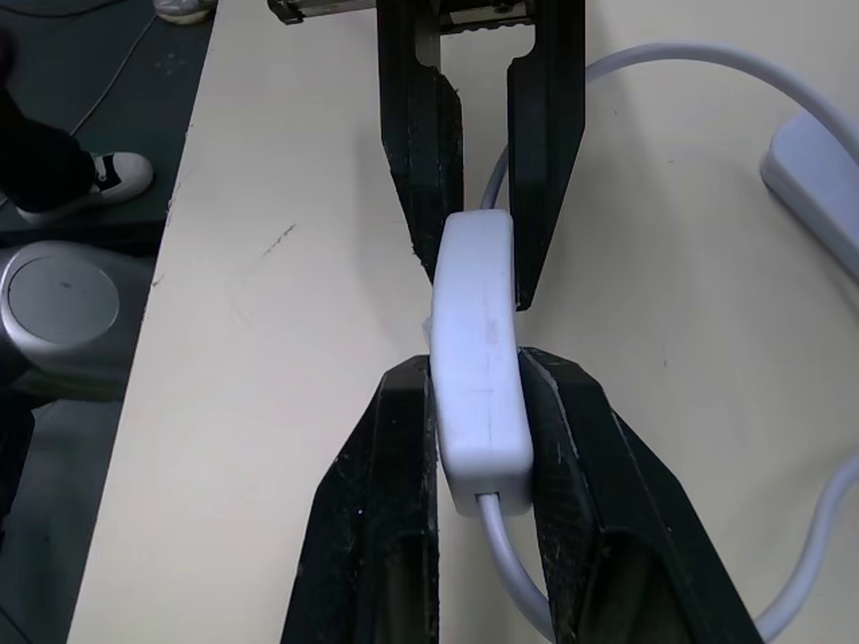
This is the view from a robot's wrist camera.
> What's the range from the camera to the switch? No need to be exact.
Approx. 3 inches
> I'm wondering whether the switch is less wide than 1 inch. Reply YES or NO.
YES
